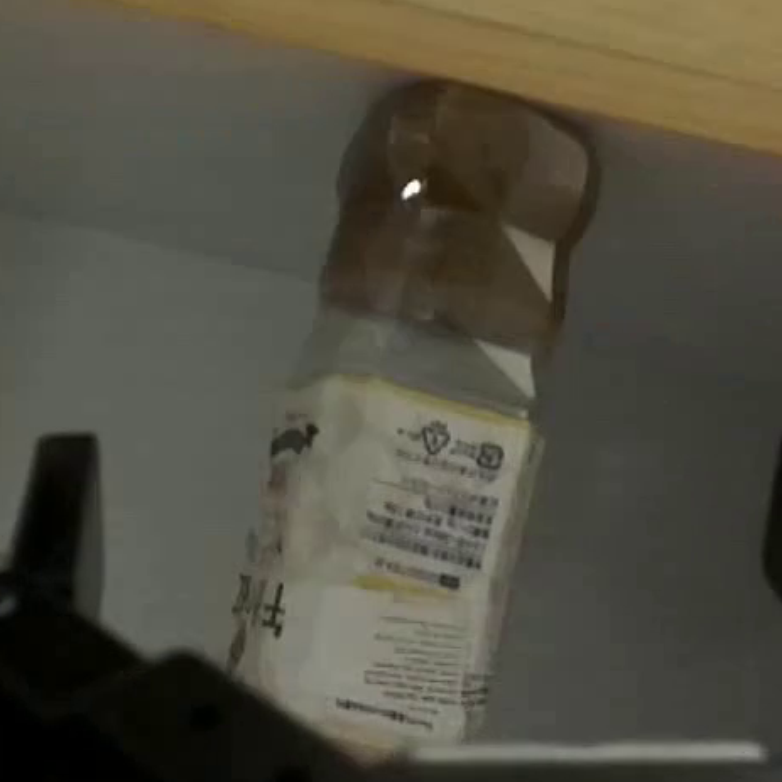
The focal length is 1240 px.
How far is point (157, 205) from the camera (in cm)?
50.9
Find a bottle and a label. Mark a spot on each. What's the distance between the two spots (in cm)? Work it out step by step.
Bottle: pixel (402, 455), depth ≈ 29.9 cm
Label: pixel (374, 576), depth ≈ 29.5 cm
Gap in the image plane ≈ 3.0 cm
Depth gap = 29.9 − 29.5 = 0.4 cm
Total distance = √(gap in the image plane² + depth gap²) = √(3.0² + 0.4²) = 3.0 cm
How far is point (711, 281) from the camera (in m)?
0.42
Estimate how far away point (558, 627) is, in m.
0.57
